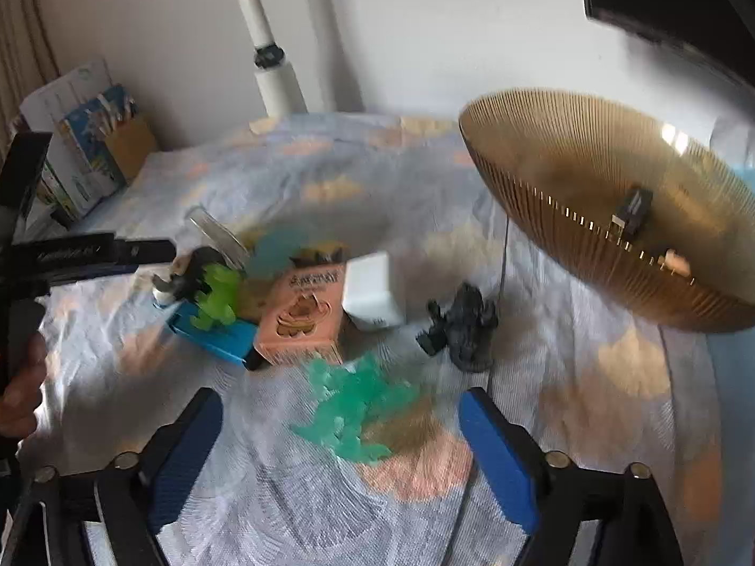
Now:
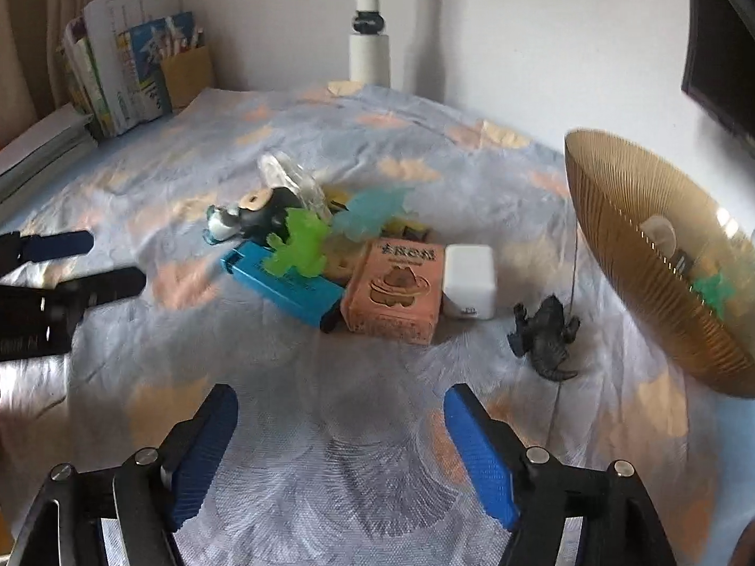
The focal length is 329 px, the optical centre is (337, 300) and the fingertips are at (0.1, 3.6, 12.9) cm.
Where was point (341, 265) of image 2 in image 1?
[259, 305]
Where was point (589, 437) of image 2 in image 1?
[532, 423]
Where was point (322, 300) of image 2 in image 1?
[244, 342]
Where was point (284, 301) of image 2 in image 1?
[215, 350]
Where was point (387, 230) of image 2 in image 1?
[300, 260]
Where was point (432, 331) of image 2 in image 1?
[337, 351]
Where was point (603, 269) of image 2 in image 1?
[527, 238]
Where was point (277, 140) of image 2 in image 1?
[210, 195]
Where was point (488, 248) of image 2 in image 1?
[384, 255]
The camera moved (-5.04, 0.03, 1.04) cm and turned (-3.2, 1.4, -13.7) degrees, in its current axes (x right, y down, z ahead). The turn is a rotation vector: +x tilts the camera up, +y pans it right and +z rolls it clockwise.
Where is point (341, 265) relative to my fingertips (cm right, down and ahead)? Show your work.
Match in image 1: (259, 305)
Lens distortion: small
Without the rotation = (259, 305) rotated by (3.2, -1.4, 13.7) degrees = (254, 267)
Shift in x = 254 - 341 = -87 px
Pixels from centre = 254 - 337 = -83 px
Depth = (focal length × move right - pixels from centre × move ahead) / shift = (329 × (-5.04) - (-83) × 1.04) / (-87) = (-1658.16 - (-86.32)) / (-87) = -1571.84 / (-87) = 18.1 cm
Right of the camera = (x - centre x) × depth / focal length = (341 - 337) × 18.1 / 329 = 0.2 cm
Down from the camera = (y - centre y) × depth / focal length = (265 - 300) × 18.1 / 329 = -1.9 cm
From the fingertips = (right, down, depth) - fingertips = (0.2, -1.9, 18.1) - (0.1, 3.6, 12.9) = (0.1, -5.5, 5.2) cm
Between the fingers? no
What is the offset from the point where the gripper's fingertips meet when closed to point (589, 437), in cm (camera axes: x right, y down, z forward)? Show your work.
Match in image 1: (532, 423)
Lens distortion: too large to triangulate
Depth by eye ≈ 11.0 cm
Right of the camera ≈ 11.8 cm
Down from the camera ≈ 6.4 cm
From the fingertips = (right, down, depth) - fingertips = (11.8, 6.4, 11.0) - (0.1, 3.6, 12.9) = (11.7, 2.8, -1.9) cm
Between the fingers? no
